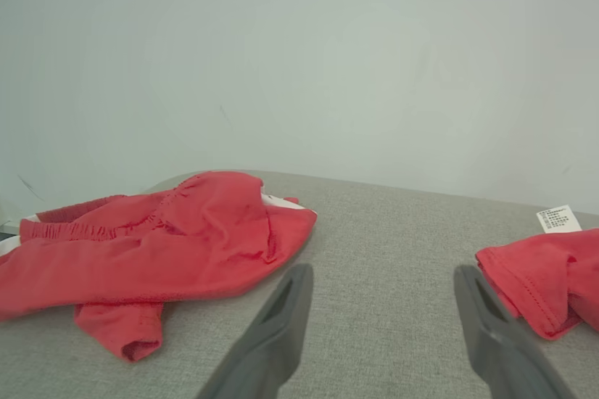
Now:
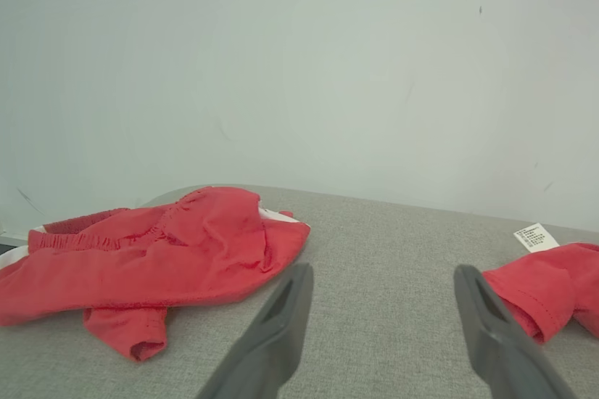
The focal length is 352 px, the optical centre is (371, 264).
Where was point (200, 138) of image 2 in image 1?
[202, 122]
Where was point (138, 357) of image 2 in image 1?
[131, 357]
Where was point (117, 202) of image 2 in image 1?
[119, 189]
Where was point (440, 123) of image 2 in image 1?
[453, 103]
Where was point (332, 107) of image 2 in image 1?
[339, 87]
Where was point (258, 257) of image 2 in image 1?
[261, 246]
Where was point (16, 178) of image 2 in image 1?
[17, 166]
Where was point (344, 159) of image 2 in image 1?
[351, 143]
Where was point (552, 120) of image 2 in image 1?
[573, 99]
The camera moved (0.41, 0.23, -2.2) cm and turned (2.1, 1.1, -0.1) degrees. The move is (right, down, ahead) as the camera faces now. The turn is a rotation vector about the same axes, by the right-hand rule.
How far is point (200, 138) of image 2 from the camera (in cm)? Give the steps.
Same point in image 1: (202, 122)
Lens distortion: small
With the camera's turn undone = (202, 122) rotated by (-2.1, -1.1, 0.1) degrees = (196, 135)
Parallax in x = 196 - 200 = -4 px, too small to triangulate
Depth by eye ≈ 62.2 cm
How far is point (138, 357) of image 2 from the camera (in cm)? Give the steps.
Same point in image 1: (131, 357)
Lens distortion: too large to triangulate
Depth by eye ≈ 21.4 cm
